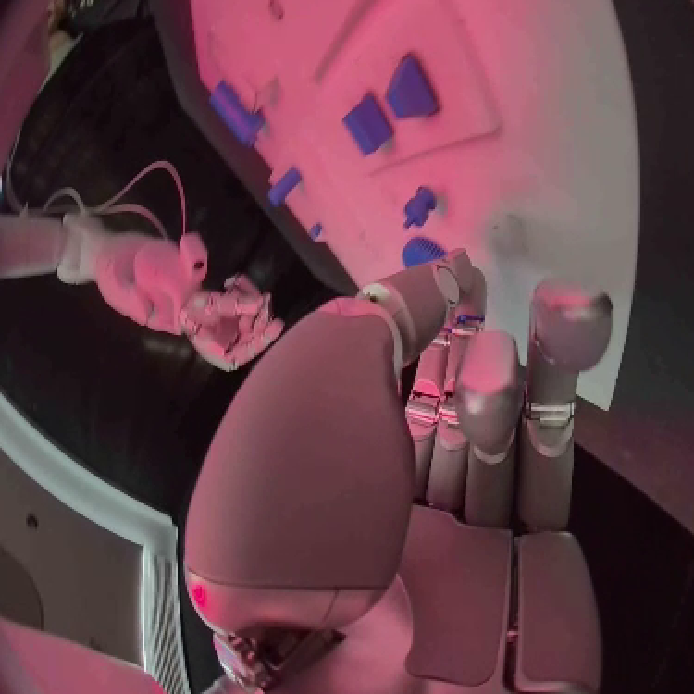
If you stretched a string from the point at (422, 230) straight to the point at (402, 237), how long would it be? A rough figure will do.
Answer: Straight line: 34 millimeters.
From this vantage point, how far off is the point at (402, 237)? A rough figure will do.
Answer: Looks like 218 millimeters.
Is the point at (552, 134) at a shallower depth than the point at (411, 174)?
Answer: Yes.
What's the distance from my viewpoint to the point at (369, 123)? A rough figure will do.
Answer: 115 millimeters or so.
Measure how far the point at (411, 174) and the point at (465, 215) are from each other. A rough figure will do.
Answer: Roughly 42 millimeters in a straight line.
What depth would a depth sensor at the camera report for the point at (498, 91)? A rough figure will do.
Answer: Close to 68 millimeters.
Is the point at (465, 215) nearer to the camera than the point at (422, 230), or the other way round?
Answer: Going with the point at (465, 215).
